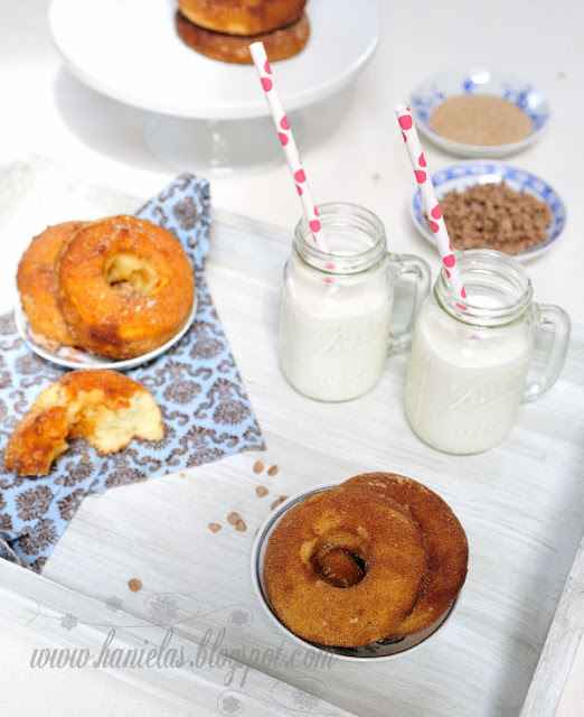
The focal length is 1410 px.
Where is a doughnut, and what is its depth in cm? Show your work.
Pixel: (366, 585)
Edges: (266, 594), (422, 541)
Span in pixels = sqrt((422 - 266)^2 + (594 - 541)^2) = 165 px
True span ≈ 8.0 cm
Distance from the camera = focal length * true span / span in pixels = 1410 * 8.0 / 165 = 68.4 cm
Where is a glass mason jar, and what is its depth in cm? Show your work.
Pixel: (481, 354)
Edges: (443, 450), (517, 262)
Span in pixels = sqrt((517 - 443)^2 + (450 - 262)^2) = 202 px
True span ≈ 11.2 cm
Distance from the camera = focal length * true span / span in pixels = 1410 * 11.2 / 202 = 78.2 cm
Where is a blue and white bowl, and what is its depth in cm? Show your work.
Pixel: (487, 176)
Edges: (416, 188), (565, 208)
Span in pixels = sqrt((565 - 416)^2 + (208 - 188)^2) = 150 px
True span ≈ 10.7 cm
Distance from the camera = focal length * true span / span in pixels = 1410 * 10.7 / 150 = 100.6 cm
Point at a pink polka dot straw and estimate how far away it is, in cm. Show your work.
Pixel: (288, 143)
Edges: (254, 43), (326, 251)
Span in pixels = sqrt((326 - 254)^2 + (251 - 43)^2) = 220 px
True span ≈ 11.8 cm
Distance from the camera = focal length * true span / span in pixels = 1410 * 11.8 / 220 = 75.6 cm
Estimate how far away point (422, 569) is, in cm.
68.7
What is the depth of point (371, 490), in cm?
72.4
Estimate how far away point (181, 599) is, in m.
0.74
